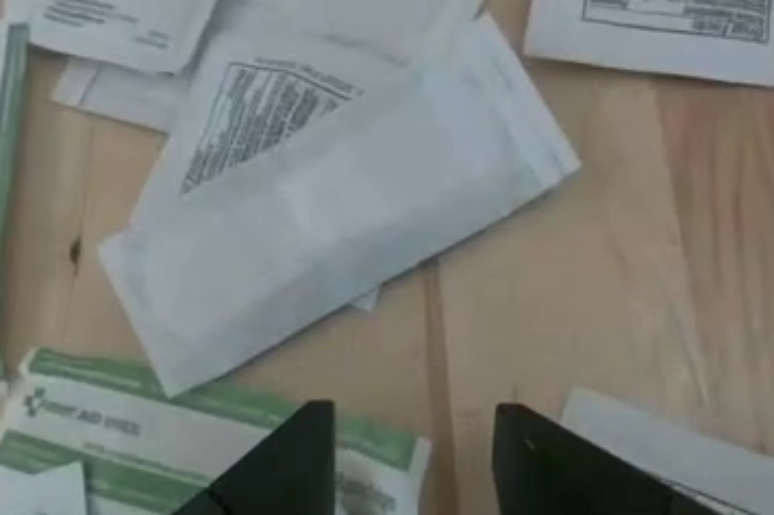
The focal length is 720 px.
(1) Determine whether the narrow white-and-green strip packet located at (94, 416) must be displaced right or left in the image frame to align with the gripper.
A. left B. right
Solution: B
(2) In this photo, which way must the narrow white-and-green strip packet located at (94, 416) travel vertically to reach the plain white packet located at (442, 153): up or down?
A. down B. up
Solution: B
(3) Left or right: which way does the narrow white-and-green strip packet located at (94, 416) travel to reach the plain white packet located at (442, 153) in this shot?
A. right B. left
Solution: A
